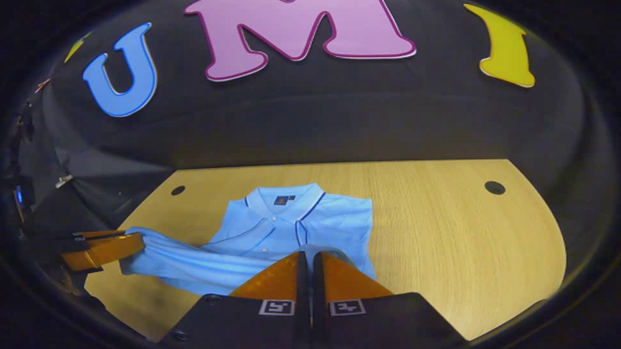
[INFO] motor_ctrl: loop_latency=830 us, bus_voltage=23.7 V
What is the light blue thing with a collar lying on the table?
It is a short-sleeved polo-style shirt.
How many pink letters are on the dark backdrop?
There is one pink letter.
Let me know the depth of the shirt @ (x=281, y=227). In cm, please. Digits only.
37.0
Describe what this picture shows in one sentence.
A gripper's-eye view shows a light blue collared shirt being handled on a wooden table, with large colourful letters on a dark backdrop behind it.
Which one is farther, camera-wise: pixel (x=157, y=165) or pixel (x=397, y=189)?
pixel (x=157, y=165)
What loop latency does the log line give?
830 us
